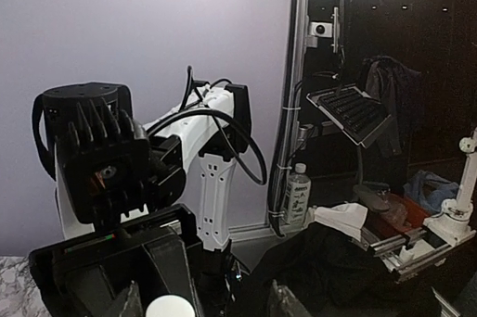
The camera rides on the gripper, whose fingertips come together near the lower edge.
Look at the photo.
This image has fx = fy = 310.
> Which way should I jog the tool to line it up with the white cylindrical cap at <170, 313>, left or right?
It's left for the white cylindrical cap at <170, 313>.
> depth from camera for the white cylindrical cap at <170, 313>
Its depth is about 8.8 cm.
